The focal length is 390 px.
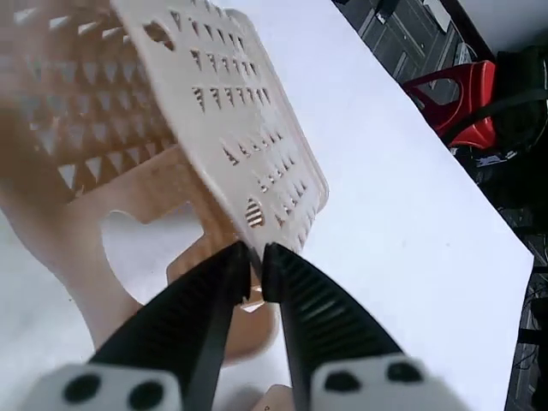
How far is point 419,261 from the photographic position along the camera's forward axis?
0.39 meters

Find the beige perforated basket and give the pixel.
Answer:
(215, 103)

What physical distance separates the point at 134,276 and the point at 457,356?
335 mm

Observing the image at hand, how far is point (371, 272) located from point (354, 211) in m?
0.06

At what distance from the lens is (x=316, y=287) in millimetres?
109

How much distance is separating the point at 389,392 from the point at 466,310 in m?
0.40

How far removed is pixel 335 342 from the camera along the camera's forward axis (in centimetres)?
8.9

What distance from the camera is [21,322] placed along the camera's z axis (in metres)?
0.20

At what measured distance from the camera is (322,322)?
0.10 m

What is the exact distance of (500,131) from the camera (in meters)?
1.11

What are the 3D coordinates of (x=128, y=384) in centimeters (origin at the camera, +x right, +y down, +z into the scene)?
(-2.9, 3.4, 7.4)

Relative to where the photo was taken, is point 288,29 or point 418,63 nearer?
point 288,29

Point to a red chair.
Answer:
(479, 95)

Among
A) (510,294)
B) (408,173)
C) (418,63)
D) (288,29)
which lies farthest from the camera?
(418,63)

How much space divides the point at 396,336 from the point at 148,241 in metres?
0.24

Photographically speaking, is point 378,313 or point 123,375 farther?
point 378,313

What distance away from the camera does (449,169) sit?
0.44 metres

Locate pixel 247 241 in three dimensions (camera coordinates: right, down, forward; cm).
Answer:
(-1.2, 1.2, 13.4)

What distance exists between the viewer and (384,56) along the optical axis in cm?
147.2
